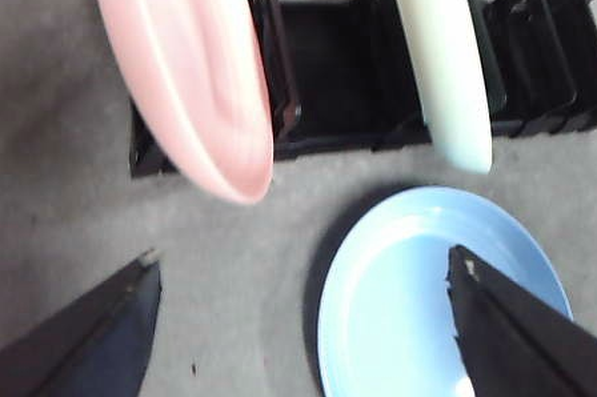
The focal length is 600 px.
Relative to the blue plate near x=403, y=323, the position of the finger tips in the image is higher.
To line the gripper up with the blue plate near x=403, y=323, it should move 0.063 metres right and 0.193 metres down.
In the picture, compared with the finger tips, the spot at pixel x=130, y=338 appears lower.
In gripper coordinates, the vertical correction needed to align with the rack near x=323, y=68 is 0.046 metres down.
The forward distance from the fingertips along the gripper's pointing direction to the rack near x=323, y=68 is 0.320 metres.
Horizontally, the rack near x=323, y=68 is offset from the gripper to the right.
